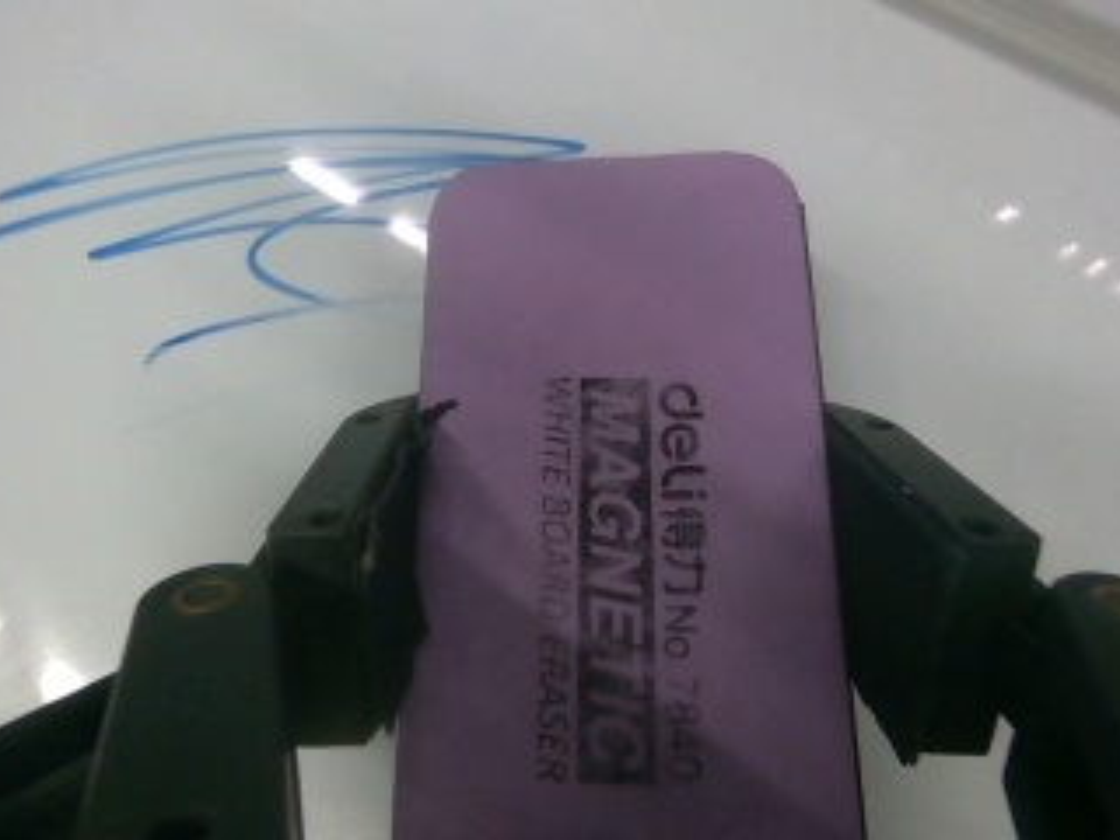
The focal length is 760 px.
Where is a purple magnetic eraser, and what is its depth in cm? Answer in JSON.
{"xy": [628, 708], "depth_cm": 7.8}
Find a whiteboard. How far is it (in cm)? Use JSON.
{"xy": [110, 316], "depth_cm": 13.0}
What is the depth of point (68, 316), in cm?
12.9
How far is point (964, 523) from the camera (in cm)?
6.8
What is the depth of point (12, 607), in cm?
11.6
